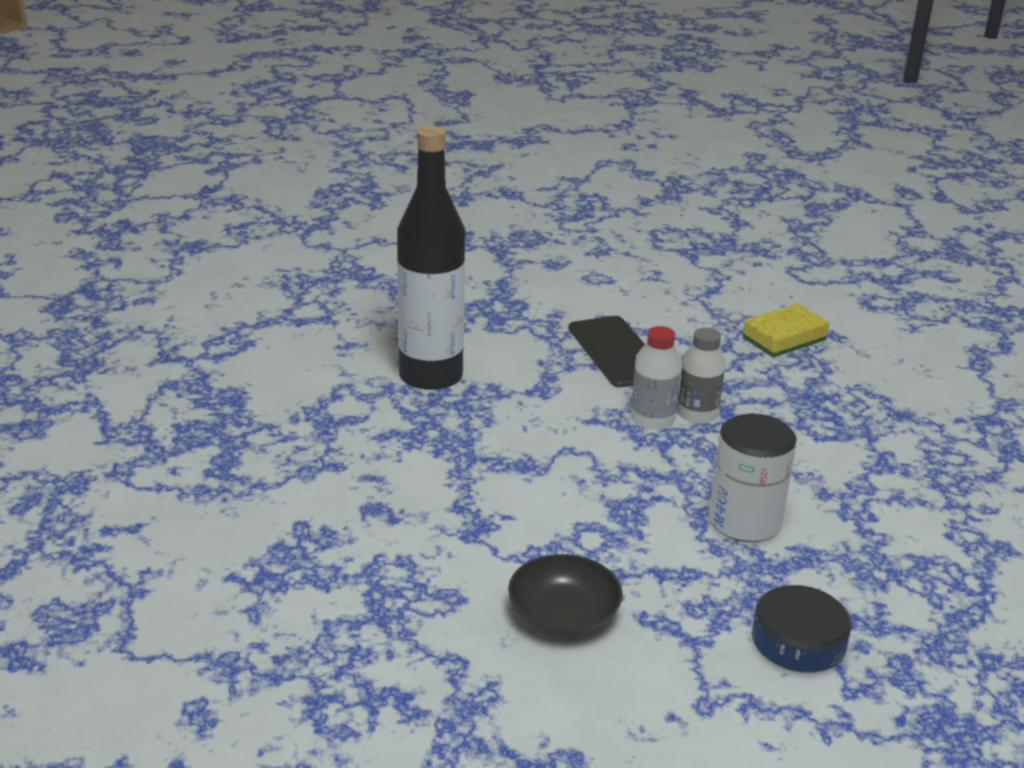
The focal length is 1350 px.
depth of the sponge at x=785, y=330:
1.65m
camera range to the bottle at x=431, y=275:
1.48m
the spot at x=622, y=378 depth (from camera):
1.58m
the phone at x=609, y=347 depth:
1.64m
the spot at x=874, y=649 z-depth:
1.22m
the spot at x=653, y=415 minus the spot at x=540, y=607 depth:
0.25m
sensor-to-spot at x=378, y=662 distance:
1.18m
the spot at x=74, y=196 distance to camera:
1.98m
